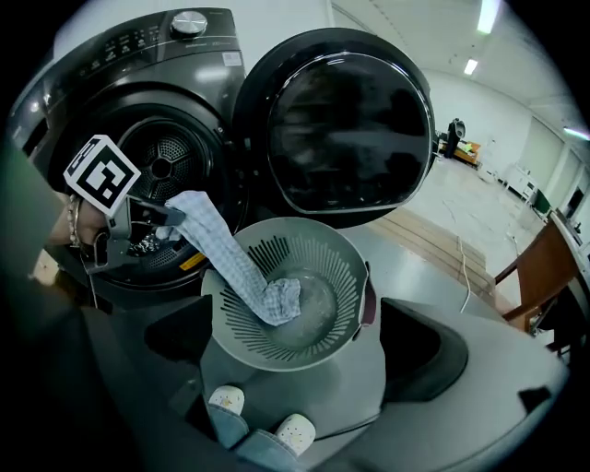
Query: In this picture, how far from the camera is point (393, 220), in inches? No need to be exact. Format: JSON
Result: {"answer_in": 34}
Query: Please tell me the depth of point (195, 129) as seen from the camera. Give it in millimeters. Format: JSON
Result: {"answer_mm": 206}
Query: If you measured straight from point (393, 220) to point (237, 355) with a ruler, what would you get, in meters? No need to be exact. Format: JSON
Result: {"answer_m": 1.10}
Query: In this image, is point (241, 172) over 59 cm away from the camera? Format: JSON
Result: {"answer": false}
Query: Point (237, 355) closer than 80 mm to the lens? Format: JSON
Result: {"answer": false}
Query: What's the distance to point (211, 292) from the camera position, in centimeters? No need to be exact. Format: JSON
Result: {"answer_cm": 28}
